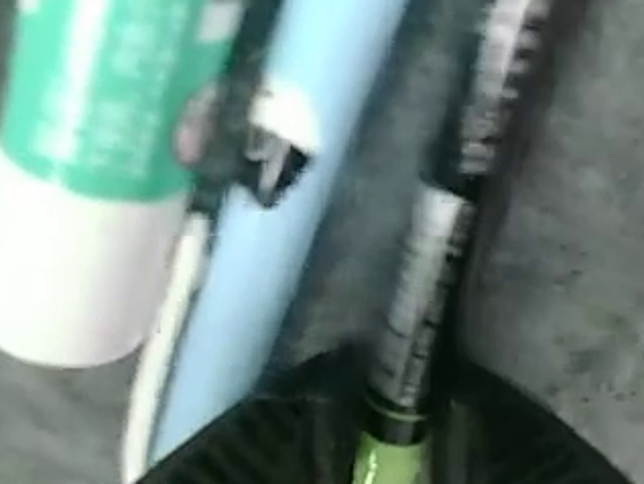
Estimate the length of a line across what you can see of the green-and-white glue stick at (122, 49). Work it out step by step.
Real span ≈ 1.7 cm
Opposite edges: (14, 29), (196, 63)
Span in pixels = √((196 − 14)² + (63 − 29)²) = 185 px
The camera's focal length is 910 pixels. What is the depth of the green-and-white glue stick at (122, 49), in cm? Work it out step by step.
Distance from the camera = focal length × real span / span in pixels = 910 × 1.7 / 185 = 8.4 cm
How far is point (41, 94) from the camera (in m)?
0.086
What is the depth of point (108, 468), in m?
0.131
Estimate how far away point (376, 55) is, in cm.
9.4
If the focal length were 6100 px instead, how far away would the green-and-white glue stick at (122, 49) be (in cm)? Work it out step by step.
Distance from the camera = focal length × real span / span in pixels = 6100 × 1.7 / 185 = 56.1 cm
